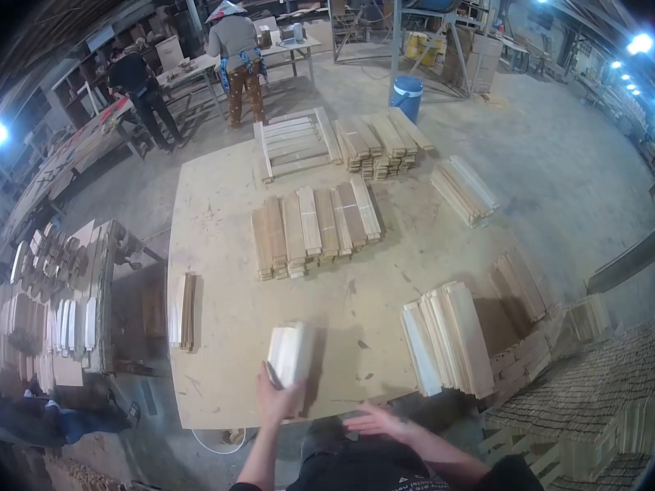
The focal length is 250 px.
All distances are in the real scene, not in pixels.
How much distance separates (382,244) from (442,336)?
344mm

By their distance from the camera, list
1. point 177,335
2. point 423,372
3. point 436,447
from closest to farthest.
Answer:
point 436,447 < point 423,372 < point 177,335

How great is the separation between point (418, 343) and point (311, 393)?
0.947 ft

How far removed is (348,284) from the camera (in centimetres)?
70.7

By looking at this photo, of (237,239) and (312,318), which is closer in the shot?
(312,318)

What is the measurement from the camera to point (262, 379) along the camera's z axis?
1.662 feet

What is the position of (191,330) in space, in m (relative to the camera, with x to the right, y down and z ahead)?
(-0.417, 0.254, 0.656)

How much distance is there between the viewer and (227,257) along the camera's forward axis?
77.5cm

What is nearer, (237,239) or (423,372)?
(423,372)

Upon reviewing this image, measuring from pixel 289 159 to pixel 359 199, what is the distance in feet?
1.17

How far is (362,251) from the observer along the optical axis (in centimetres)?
74.6

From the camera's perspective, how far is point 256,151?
0.99 meters

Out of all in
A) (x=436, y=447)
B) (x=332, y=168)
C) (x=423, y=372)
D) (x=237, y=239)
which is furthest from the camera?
(x=332, y=168)

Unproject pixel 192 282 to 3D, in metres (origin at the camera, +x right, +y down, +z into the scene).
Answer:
(-0.434, 0.115, 0.722)

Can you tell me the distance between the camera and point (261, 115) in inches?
93.11

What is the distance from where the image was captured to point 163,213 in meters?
2.15

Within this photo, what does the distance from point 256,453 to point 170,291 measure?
22.94 inches

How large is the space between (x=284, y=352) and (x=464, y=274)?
22.46 inches

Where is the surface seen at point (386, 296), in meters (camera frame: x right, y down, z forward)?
(0.164, 0.143, 0.684)

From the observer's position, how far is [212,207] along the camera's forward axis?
866mm

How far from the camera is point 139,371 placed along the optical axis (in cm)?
88.3

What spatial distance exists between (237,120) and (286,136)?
1791 millimetres
